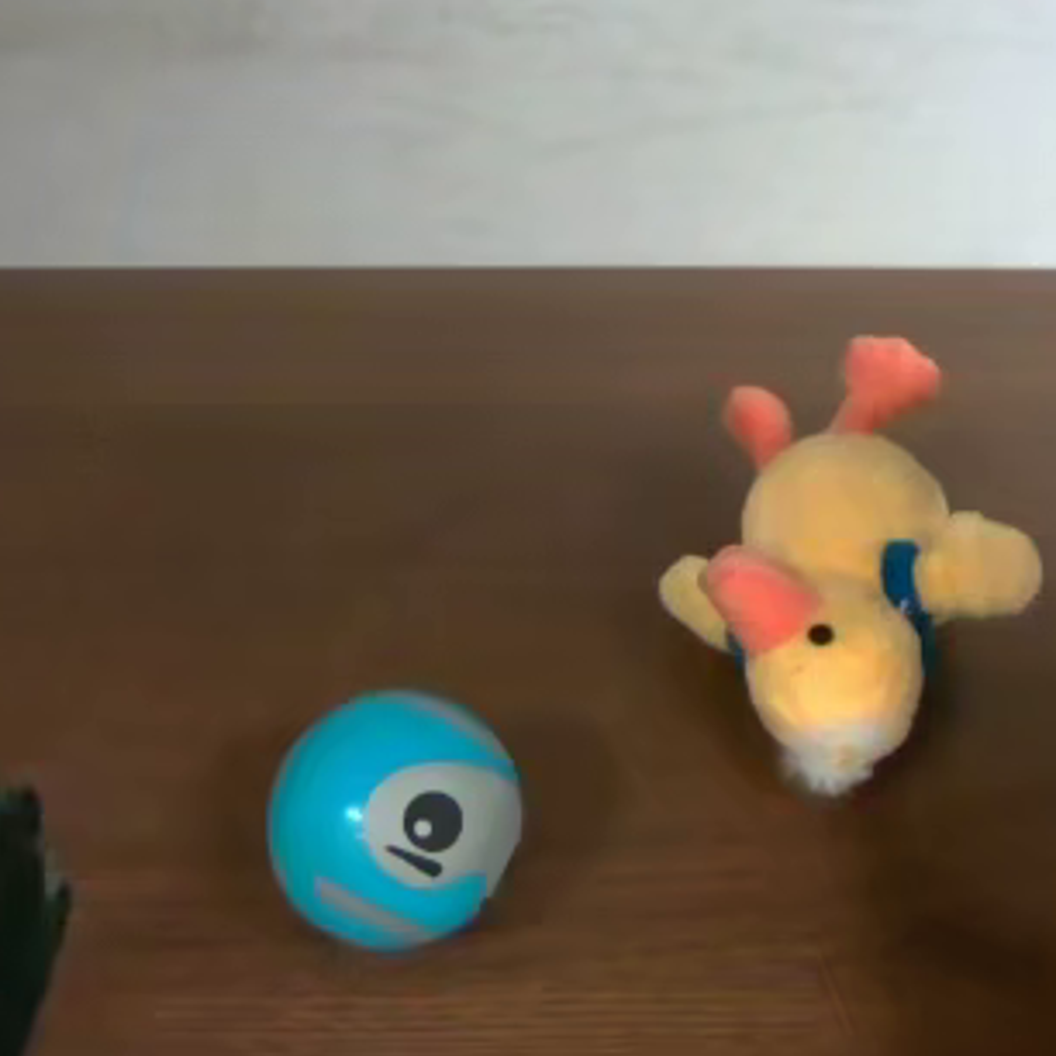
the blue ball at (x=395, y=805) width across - 5.5 cm
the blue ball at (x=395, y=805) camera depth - 24.0 cm
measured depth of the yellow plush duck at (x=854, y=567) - 32.6 cm
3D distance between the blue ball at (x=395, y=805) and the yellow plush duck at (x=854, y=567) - 15.1 cm
